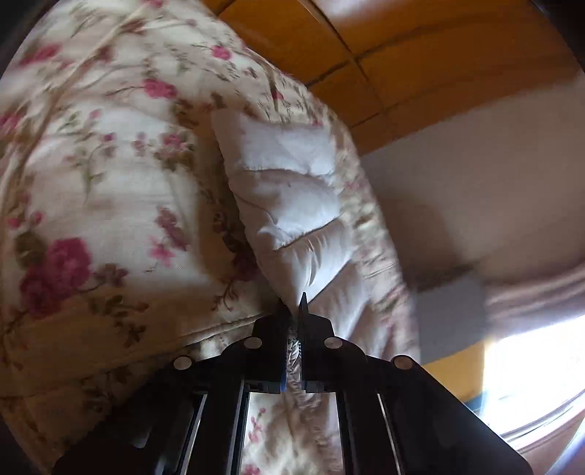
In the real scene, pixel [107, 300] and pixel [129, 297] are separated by 1.1cm, point to point.
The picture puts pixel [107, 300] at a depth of 6.6cm.
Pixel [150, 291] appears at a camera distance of 8.4cm.
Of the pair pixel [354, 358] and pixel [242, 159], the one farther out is pixel [242, 159].
